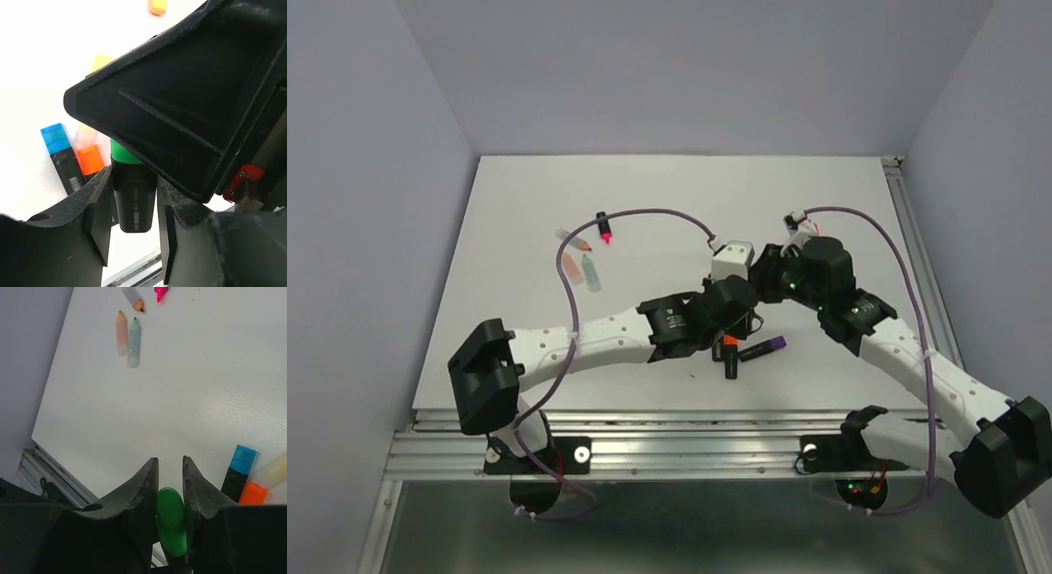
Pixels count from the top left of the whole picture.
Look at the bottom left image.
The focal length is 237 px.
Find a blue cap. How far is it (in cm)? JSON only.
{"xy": [244, 457], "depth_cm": 29.4}
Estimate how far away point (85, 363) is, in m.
0.556
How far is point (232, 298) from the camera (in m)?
0.348
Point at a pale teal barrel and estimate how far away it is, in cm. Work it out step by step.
Location: (133, 342)
Edges: (132, 368), (136, 318)
Size in the image = √((136 - 132)² + (368 - 318)²) = 50 px
Physical size ≈ 10.3 cm
Depth = focal length × physical size / size in the image = 237 × 10.3 / 50 = 48.8 cm
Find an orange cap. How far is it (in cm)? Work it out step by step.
Location: (253, 494)
Edges: (243, 491), (265, 500)
Size in the image = √((265 - 243)² + (500 - 491)²) = 24 px
Physical size ≈ 2.8 cm
Depth = focal length × physical size / size in the image = 237 × 2.8 / 24 = 27.6 cm
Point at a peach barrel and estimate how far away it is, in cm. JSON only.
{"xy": [122, 333], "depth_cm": 47.8}
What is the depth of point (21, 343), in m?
0.611
